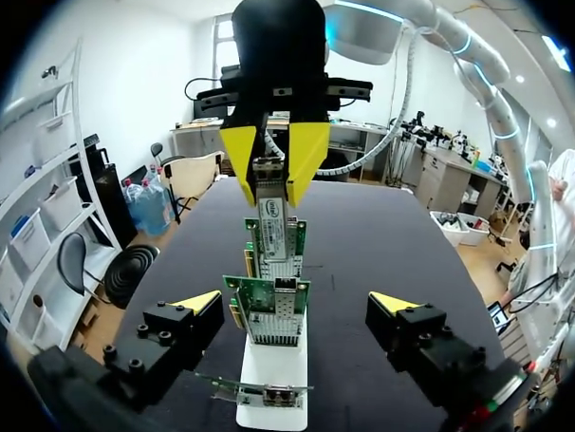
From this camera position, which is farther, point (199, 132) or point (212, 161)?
point (199, 132)

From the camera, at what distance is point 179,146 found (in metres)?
2.493

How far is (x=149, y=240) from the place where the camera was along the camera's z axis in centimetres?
149.3

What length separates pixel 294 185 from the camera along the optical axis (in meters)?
0.123

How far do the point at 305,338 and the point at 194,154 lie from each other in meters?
3.254

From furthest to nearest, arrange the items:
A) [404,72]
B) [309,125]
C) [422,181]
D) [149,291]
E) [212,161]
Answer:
1. [404,72]
2. [422,181]
3. [212,161]
4. [149,291]
5. [309,125]

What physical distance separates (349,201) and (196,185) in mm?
1196

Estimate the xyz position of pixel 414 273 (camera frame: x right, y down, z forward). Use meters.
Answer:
(0.246, 0.112, 0.321)

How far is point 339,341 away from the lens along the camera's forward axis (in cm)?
22.7

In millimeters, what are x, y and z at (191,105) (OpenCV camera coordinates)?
(-1552, -1770, 2580)

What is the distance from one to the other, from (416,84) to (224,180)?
3042mm

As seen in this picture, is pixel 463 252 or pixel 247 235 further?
pixel 463 252

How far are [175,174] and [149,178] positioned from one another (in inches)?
27.67

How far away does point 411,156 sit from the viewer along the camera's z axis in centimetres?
192.7

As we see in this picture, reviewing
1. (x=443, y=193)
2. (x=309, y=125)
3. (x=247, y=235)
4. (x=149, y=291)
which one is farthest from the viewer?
(x=443, y=193)

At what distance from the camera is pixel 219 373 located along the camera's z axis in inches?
7.13

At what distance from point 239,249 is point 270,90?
0.299 meters

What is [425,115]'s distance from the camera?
2.154 m

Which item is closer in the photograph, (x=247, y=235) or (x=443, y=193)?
(x=247, y=235)

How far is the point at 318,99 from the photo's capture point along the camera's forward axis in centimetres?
13.7

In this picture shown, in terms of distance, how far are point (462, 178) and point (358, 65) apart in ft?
6.681

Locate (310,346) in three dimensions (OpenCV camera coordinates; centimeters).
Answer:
(3.0, 17.2, 22.3)

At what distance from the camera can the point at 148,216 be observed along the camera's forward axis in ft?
4.793
